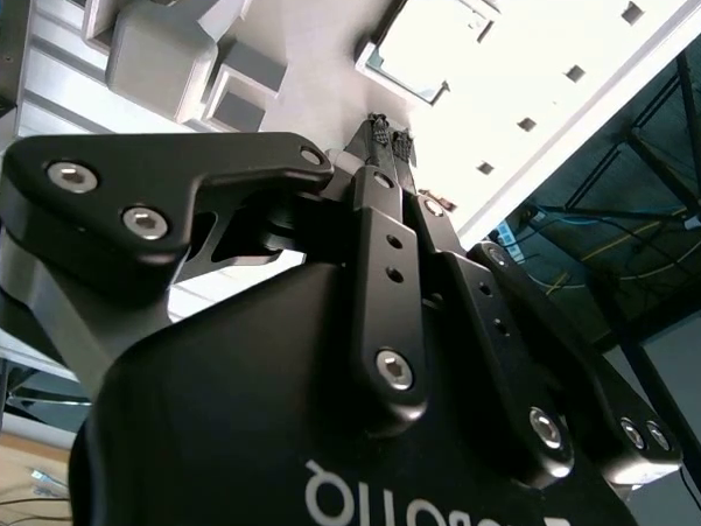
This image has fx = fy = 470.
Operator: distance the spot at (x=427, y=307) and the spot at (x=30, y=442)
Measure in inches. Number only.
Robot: 43.0
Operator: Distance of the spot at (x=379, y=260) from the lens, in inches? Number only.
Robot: 3.7
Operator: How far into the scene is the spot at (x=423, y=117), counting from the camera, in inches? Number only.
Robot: 12.0
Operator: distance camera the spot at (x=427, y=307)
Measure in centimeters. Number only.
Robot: 10.4
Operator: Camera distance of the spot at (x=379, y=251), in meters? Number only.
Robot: 0.096
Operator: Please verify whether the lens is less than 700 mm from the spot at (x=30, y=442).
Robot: No.
